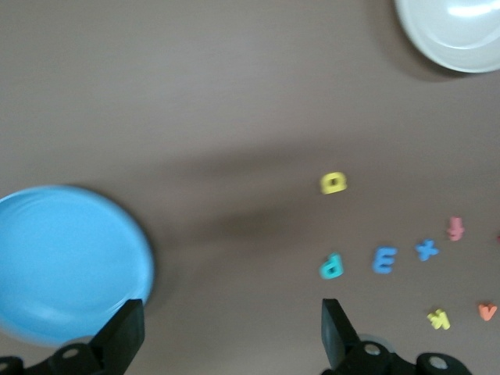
**How far is it from the fingertips to the blue plate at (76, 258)?**
about 28.1 cm

